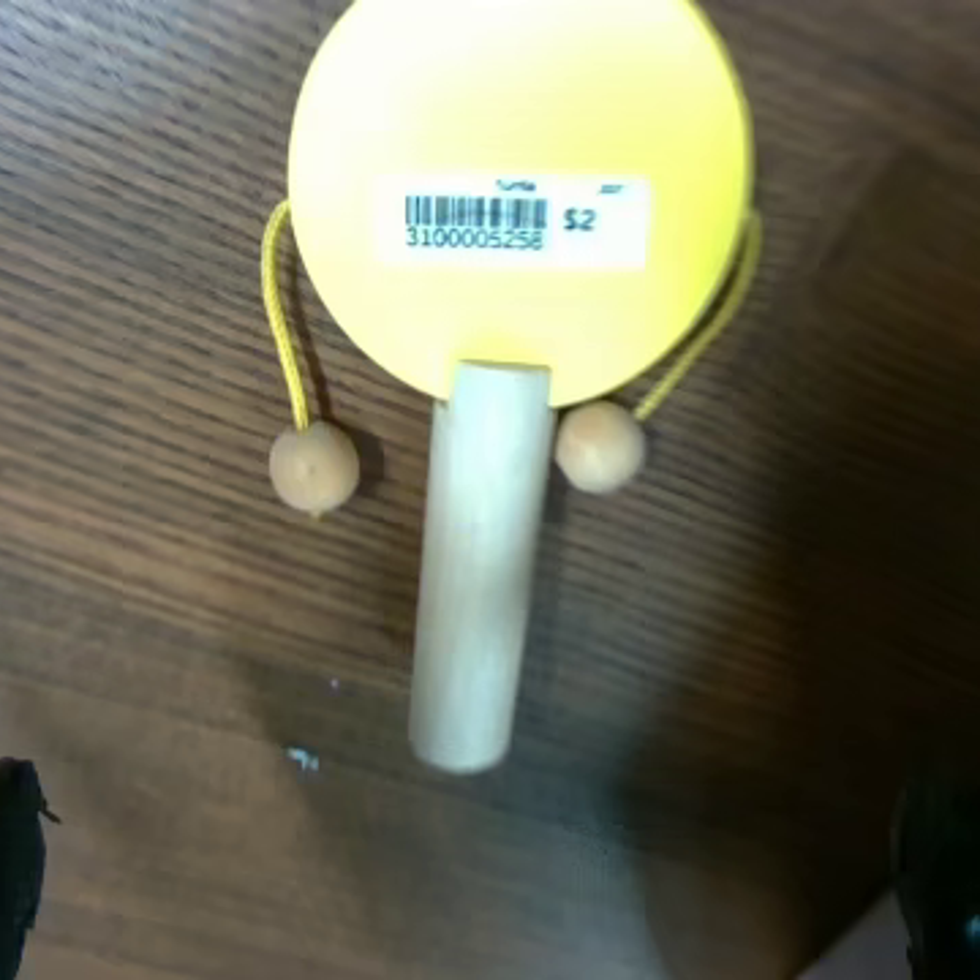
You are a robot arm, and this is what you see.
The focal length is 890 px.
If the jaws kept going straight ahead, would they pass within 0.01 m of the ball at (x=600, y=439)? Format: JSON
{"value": false}

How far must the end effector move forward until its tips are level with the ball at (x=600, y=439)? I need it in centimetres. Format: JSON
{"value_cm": 3.2}

